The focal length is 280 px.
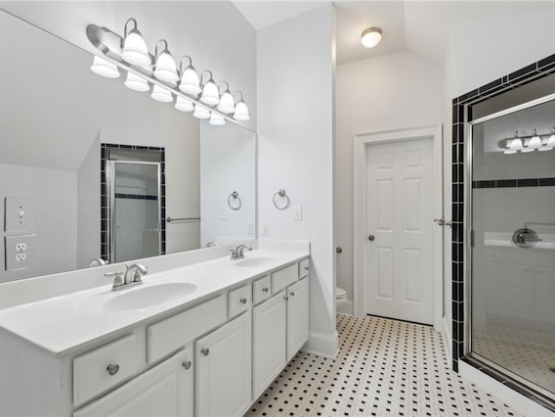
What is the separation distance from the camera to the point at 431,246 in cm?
280

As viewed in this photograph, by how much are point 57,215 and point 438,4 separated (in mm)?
2688

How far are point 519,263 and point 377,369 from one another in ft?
4.06

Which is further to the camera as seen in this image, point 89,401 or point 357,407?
point 357,407

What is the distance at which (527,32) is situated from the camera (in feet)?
5.25

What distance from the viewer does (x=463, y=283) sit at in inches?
79.3

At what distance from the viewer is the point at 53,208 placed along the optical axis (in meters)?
1.28

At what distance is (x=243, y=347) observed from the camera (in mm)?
1495

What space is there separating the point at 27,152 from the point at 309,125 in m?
1.81

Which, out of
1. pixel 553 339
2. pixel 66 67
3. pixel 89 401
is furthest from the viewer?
pixel 553 339

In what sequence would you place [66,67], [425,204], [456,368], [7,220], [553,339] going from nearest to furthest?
[7,220]
[66,67]
[553,339]
[456,368]
[425,204]

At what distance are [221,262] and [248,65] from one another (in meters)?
1.74

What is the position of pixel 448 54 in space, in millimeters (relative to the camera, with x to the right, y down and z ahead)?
(1406, -1266, 2288)

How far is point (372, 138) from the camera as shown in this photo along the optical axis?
2.99 m

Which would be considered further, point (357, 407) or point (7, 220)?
point (357, 407)

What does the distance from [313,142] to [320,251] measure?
90cm

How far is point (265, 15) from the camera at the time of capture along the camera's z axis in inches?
95.4

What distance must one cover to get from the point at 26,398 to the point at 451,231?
2457mm

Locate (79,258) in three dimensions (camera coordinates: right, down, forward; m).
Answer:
(-0.93, 0.24, 1.35)

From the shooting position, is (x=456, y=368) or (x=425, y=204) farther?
(x=425, y=204)

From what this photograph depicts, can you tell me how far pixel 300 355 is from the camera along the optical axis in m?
2.31

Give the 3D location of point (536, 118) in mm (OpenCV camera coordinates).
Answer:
(1588, -547, 1686)

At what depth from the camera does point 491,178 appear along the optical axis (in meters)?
1.97
